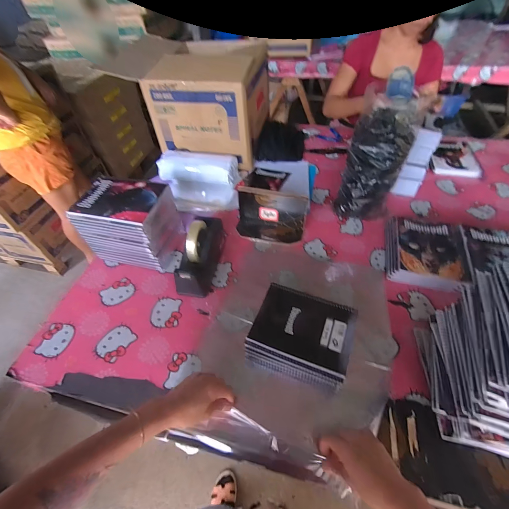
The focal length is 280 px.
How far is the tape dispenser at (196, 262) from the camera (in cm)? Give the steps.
Edges: (210, 217), (188, 295)
Physical size ~ 20.5 cm
Size in pixels = sqrt((210 - 188)**2 + (295 - 217)**2) = 81 px
Distance = focal length * physical size / size in pixels = 280 * 20.5 / 81 = 70.9 cm
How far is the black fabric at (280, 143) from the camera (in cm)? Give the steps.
Edges: (256, 144), (304, 144)
Physical size ~ 19.1 cm
Size in pixels = 304 - 256 = 48 px
Distance = focal length * physical size / size in pixels = 280 * 19.1 / 48 = 111.4 cm
